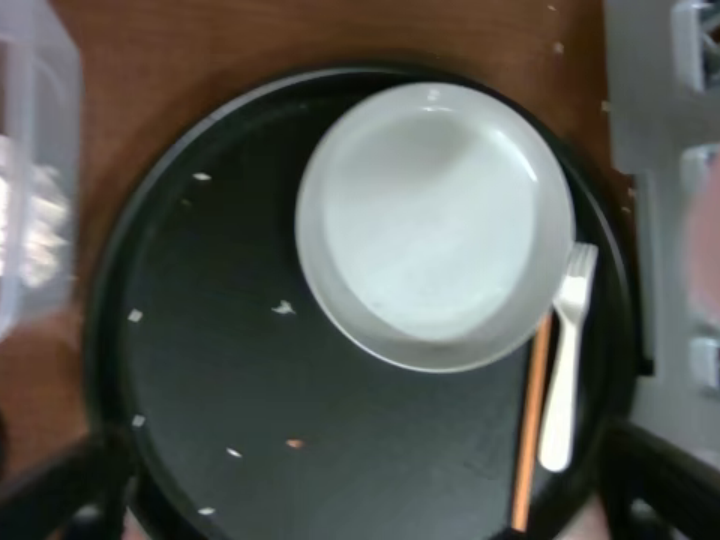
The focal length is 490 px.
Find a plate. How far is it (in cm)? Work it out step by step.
Location: (435, 219)
Opposite edges: (380, 358), (485, 95)
Apparent size = √((485 - 380)² + (358 - 95)²) = 283 px
Real size ≈ 18.8 cm
Depth = focal length · real size / apparent size = 490 · 18.8 / 283 = 32.6 cm
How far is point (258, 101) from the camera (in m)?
0.299
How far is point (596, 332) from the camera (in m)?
0.357
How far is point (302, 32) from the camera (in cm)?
32.4
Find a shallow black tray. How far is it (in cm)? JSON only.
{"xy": [242, 377], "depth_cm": 30.8}
